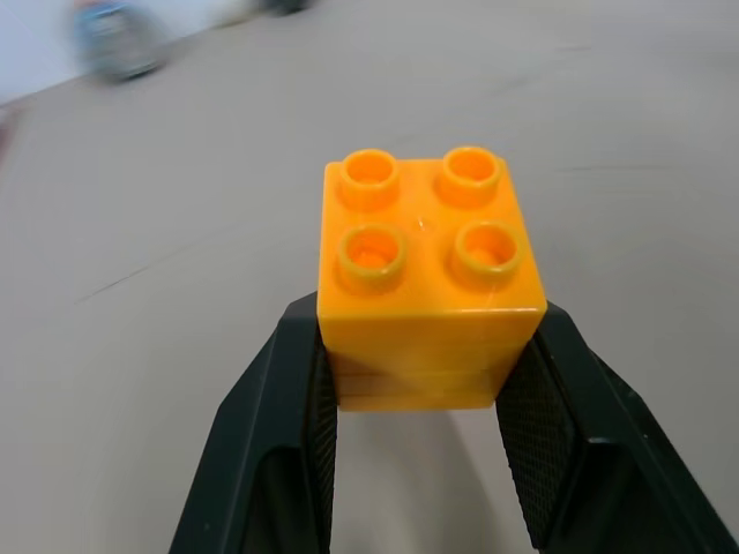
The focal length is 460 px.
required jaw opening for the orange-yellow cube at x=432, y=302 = 3 cm
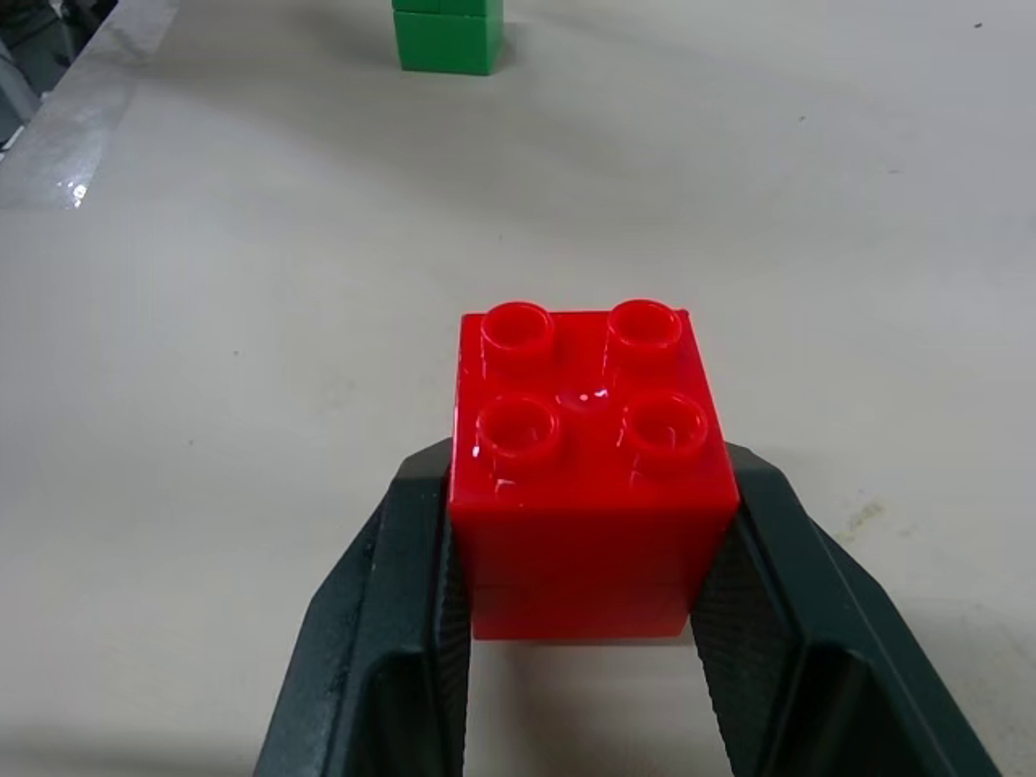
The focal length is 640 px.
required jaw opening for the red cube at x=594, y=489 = 3 cm
